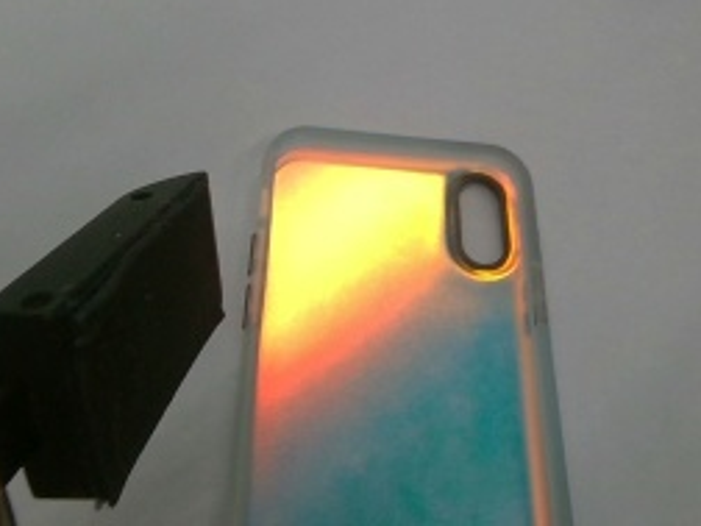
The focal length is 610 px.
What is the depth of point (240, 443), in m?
0.133
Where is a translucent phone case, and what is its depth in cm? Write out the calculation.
Pixel: (399, 402)
Endpoints: (246, 327), (546, 327)
Size in the image = 546 − 246 = 300 px
Real size ≈ 7.8 cm
Depth = focal length × real size ÷ size in the image = 610 × 7.8 ÷ 300 = 15.9 cm
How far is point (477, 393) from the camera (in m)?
0.150
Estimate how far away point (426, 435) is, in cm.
14.3
